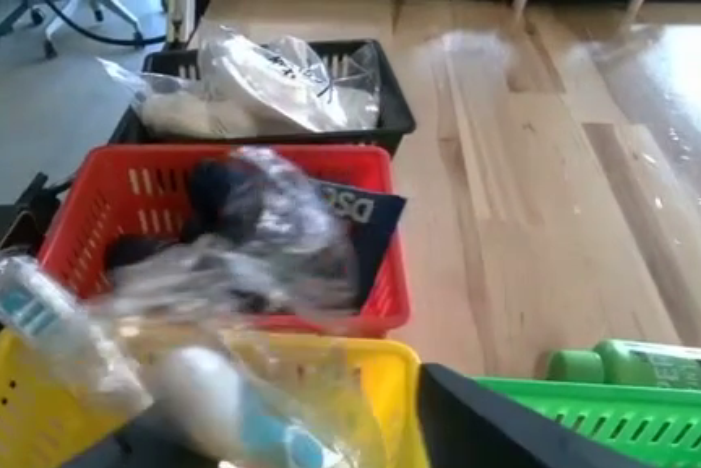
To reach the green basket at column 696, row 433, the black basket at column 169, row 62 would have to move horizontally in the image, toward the right.
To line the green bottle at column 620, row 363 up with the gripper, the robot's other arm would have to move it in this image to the left.
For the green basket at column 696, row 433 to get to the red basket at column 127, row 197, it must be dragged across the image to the left.
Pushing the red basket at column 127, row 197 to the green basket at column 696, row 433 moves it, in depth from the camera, closer
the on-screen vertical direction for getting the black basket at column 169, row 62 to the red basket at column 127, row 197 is down
